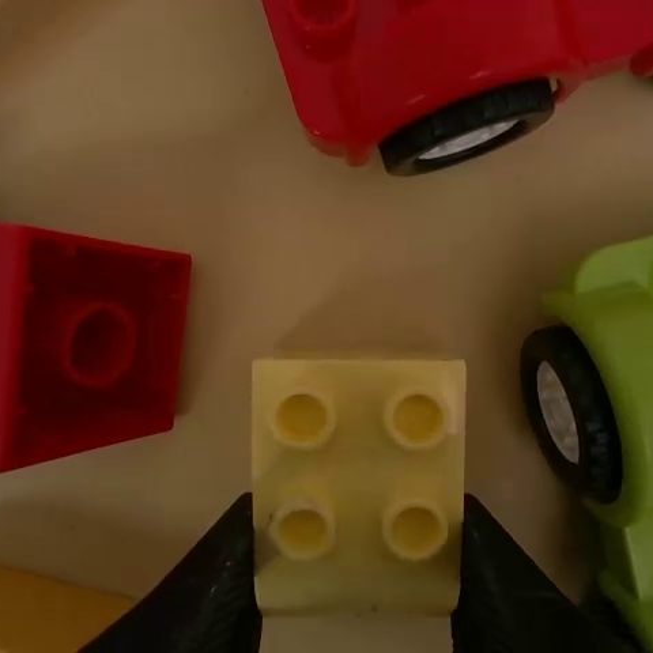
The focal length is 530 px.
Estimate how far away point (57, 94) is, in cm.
9.8
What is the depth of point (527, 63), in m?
0.069
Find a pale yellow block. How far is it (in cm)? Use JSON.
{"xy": [358, 442], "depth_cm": 8.1}
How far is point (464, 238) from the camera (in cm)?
10.0
